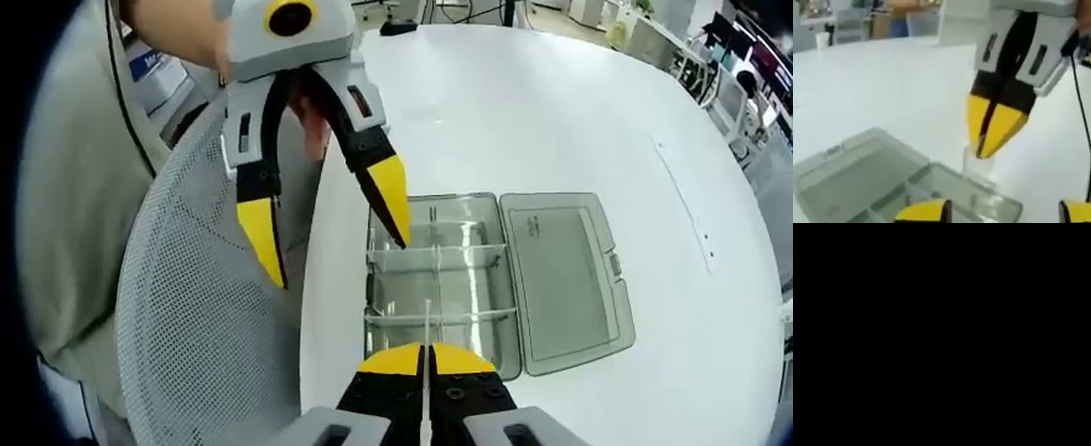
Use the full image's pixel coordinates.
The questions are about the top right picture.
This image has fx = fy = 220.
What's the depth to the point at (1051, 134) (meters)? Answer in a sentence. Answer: The range from the camera to the point at (1051, 134) is 0.42 meters.
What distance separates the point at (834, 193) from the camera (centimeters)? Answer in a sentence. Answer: The point at (834, 193) lies at roughly 22 centimeters from the camera.
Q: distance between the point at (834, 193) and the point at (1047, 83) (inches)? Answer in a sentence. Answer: The distance from the point at (834, 193) to the point at (1047, 83) is 10 inches.
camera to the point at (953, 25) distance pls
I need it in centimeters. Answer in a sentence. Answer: Measured from the camera, the point at (953, 25) is 121 centimeters away.
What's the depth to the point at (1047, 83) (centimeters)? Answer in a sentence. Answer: The camera sees the point at (1047, 83) at a depth of 14 centimeters.
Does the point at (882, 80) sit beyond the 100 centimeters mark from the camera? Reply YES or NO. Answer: NO
